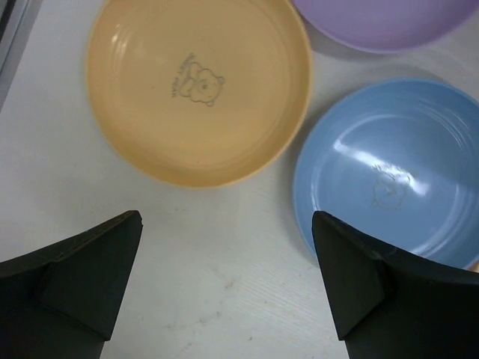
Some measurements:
The lateral offset of the purple plate at (382, 22) from the gripper fingertips is 13.5 cm right.
The forward distance from the fingertips along the gripper's pointing direction to the blue plate at (393, 172) is 10.7 cm.
In the gripper's forward direction, the gap from the tips to the purple plate at (382, 22) measures 19.8 cm.
The left/right displacement of the blue plate at (393, 172) relative to the tool tip is 15.6 cm right.
